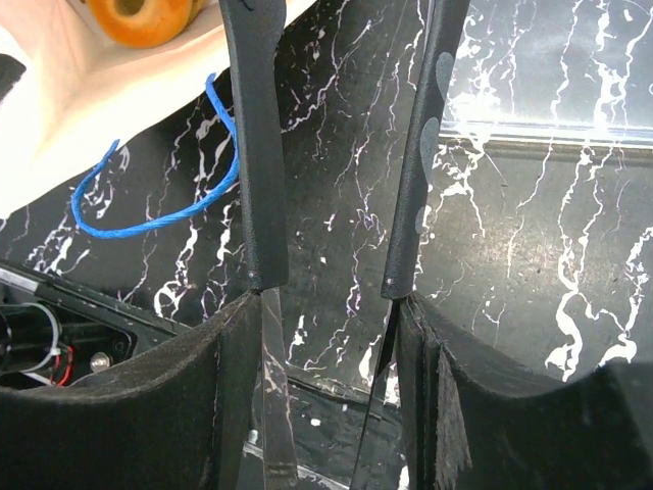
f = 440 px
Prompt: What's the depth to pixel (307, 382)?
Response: approximately 15.3 in

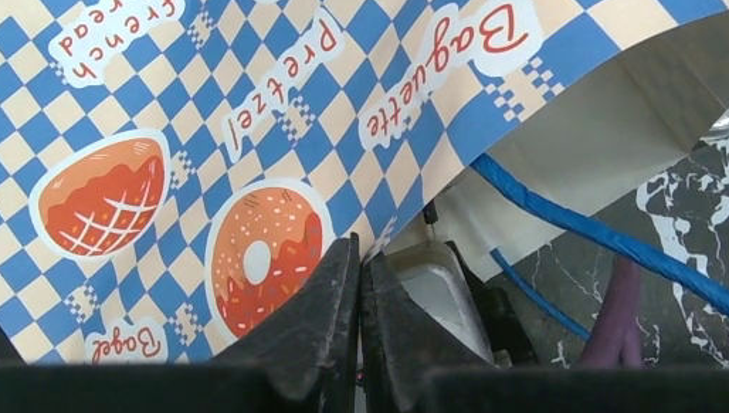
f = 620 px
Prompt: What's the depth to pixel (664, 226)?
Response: approximately 12.4 in

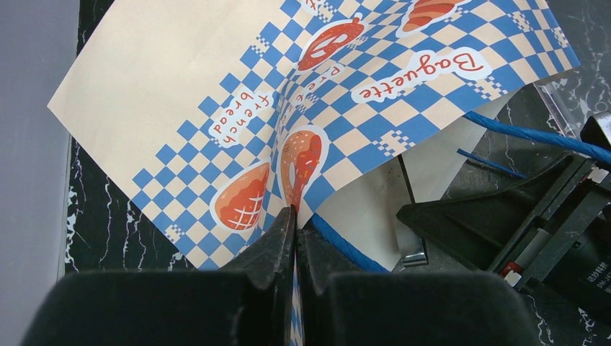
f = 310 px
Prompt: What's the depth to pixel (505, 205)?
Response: approximately 8.5 in

